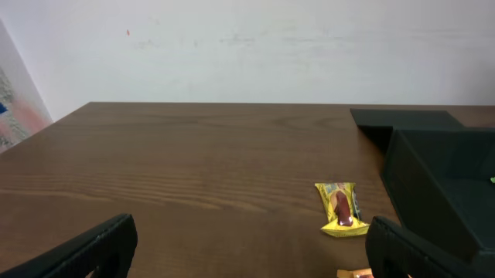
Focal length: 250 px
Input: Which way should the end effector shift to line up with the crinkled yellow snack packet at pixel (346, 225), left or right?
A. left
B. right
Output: B. right
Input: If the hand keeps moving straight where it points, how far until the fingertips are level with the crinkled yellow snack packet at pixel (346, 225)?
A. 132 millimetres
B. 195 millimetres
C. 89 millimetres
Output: A. 132 millimetres
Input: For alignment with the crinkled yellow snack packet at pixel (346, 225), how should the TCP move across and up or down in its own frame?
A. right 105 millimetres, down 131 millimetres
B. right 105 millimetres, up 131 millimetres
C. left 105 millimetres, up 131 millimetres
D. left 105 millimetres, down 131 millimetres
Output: A. right 105 millimetres, down 131 millimetres
